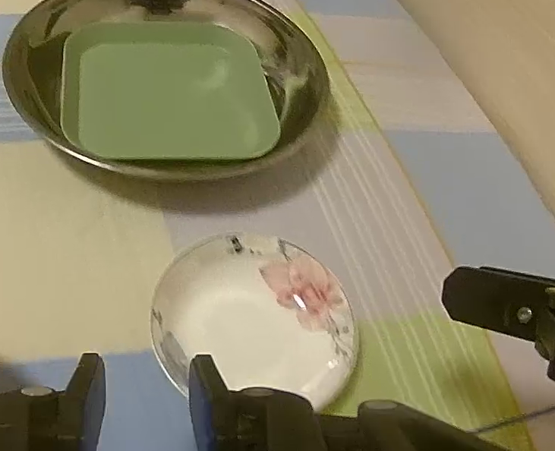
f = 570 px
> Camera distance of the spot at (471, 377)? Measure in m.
0.312 metres.
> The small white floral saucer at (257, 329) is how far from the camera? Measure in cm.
The depth is 29.2 centimetres.
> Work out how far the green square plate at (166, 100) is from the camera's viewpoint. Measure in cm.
Depth: 37.4 centimetres.
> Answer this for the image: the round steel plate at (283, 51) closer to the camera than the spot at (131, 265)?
No
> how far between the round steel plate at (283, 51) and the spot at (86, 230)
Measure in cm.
It's about 19.6 centimetres.
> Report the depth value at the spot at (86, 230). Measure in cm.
Approximately 30.3 centimetres.
